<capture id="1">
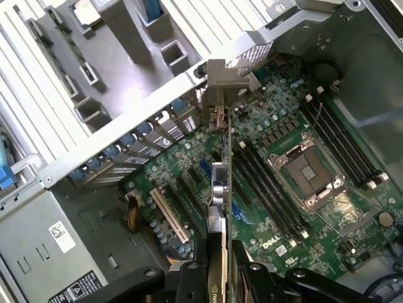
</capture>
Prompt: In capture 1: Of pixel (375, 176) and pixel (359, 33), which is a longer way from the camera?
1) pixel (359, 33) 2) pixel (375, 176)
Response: 2

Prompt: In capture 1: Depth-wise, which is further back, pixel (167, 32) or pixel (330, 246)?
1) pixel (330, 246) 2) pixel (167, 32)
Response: 2

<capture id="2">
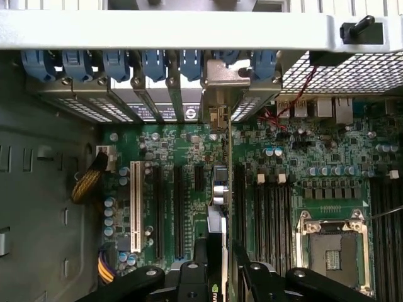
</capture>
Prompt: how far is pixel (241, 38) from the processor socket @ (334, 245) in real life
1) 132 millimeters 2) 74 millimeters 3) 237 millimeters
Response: 3

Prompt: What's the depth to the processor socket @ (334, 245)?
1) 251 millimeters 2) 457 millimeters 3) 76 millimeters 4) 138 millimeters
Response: 1

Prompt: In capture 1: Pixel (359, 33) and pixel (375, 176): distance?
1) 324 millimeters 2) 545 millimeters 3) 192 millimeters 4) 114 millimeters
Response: 3

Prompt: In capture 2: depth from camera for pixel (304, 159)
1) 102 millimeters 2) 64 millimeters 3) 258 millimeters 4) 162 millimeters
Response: 3

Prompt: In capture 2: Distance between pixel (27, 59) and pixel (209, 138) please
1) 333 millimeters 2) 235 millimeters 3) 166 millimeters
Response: 3

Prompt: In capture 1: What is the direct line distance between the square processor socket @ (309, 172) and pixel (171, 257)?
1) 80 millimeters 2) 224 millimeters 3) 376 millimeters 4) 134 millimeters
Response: 2

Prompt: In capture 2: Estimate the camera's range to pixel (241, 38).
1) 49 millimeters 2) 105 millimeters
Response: 2

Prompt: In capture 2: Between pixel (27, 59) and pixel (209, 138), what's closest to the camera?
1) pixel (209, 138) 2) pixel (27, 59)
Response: 2

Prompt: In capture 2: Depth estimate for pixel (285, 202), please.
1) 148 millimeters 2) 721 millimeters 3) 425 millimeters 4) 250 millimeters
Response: 4

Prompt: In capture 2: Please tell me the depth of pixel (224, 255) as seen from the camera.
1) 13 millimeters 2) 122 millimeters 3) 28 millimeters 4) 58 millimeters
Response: 2

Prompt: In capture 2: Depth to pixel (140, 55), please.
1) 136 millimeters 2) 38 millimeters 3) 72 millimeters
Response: 1

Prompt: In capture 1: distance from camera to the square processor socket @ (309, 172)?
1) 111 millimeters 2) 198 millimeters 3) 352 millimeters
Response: 3

